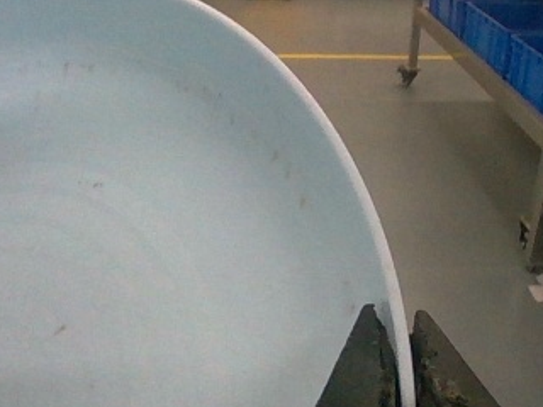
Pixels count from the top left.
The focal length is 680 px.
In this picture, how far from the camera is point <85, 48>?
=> Its depth is about 5.5 inches.
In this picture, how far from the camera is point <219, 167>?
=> Its depth is about 5.0 inches.
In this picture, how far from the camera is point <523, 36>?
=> Its depth is about 83.3 inches.
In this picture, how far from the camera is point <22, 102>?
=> Its depth is about 5.7 inches.
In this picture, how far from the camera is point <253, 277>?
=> Its depth is about 4.7 inches.
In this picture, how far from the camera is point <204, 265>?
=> Its depth is about 4.9 inches.
